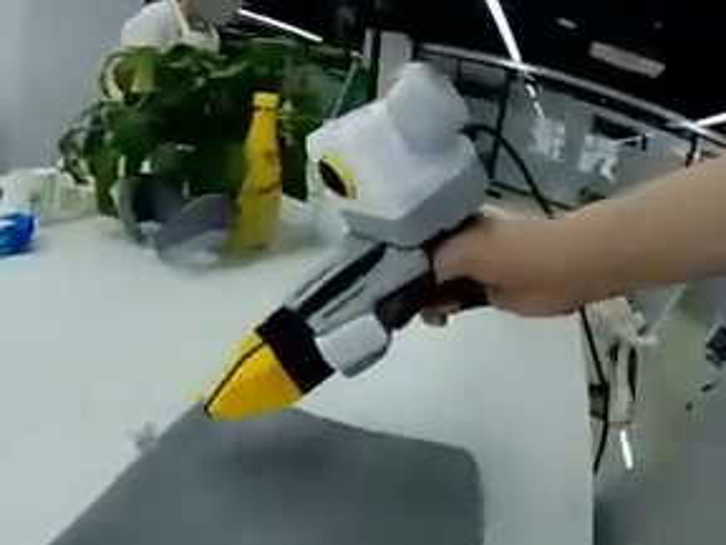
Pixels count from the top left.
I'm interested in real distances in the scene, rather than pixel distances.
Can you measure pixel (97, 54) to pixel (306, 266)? 3.178 metres
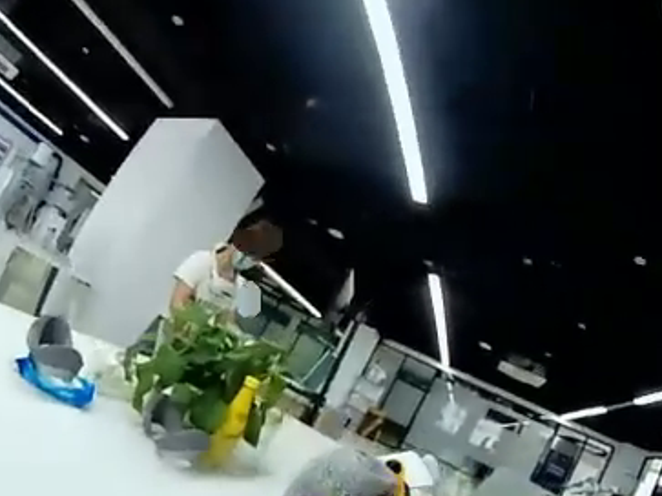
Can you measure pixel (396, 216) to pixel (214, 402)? 3.345 metres
